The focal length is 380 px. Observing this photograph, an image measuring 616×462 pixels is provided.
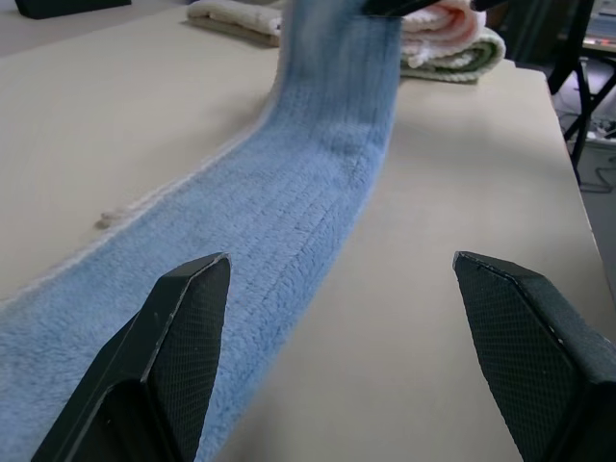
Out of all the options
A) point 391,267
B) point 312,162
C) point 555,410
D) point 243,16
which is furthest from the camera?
point 243,16

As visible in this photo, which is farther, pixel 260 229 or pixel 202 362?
pixel 260 229

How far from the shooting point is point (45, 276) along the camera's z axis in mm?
176

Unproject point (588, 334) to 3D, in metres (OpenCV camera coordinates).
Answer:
(0.046, 0.017, 0.062)

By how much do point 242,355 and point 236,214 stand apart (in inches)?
3.56

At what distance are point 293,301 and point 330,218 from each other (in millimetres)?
65

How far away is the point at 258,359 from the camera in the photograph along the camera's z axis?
15.3 cm

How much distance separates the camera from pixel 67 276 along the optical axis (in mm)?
177

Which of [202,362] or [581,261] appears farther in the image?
[581,261]

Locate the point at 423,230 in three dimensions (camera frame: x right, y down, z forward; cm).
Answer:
(6.9, -0.1, 22.9)

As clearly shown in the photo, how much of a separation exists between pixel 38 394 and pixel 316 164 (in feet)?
0.649

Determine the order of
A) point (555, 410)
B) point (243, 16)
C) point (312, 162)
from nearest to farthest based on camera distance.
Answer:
point (555, 410)
point (312, 162)
point (243, 16)

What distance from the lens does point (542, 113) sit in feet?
1.318

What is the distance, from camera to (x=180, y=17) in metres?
0.617

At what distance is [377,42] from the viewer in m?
0.273

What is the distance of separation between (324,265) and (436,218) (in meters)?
0.089

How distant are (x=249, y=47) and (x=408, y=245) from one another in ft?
1.357

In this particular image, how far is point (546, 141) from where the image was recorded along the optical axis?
34.8cm

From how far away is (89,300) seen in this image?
0.547ft

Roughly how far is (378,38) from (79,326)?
25.9cm

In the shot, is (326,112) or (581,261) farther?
(326,112)

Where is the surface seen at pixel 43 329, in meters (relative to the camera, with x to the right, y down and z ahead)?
(-0.109, 0.040, 0.154)

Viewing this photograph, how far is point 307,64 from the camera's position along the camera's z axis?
0.983ft
